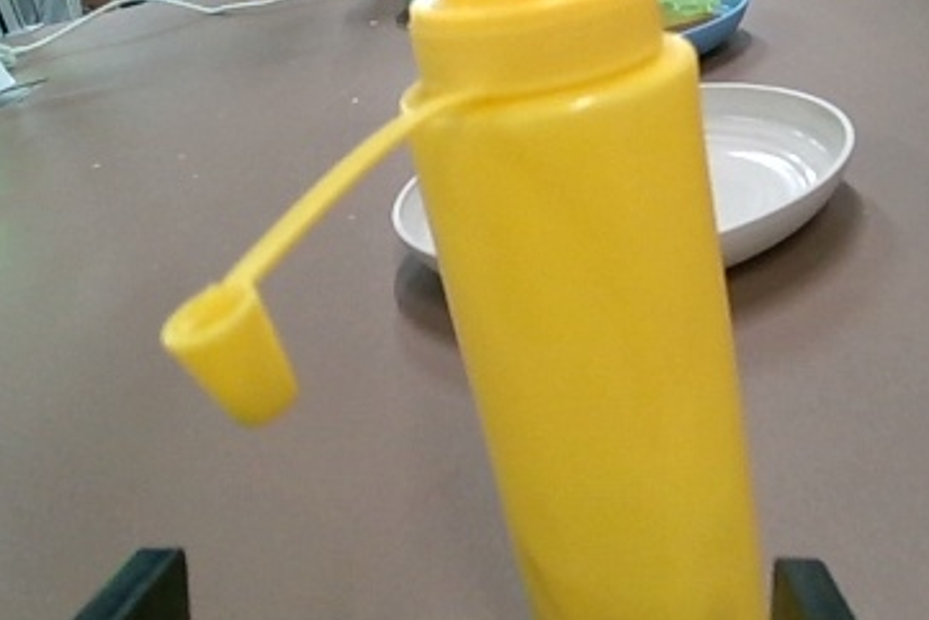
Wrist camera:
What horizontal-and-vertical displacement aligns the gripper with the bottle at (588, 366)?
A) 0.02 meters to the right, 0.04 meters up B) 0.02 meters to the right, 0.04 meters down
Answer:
A
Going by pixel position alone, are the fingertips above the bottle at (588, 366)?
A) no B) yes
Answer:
A
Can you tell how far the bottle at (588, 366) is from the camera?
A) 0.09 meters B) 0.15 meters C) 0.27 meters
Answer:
B
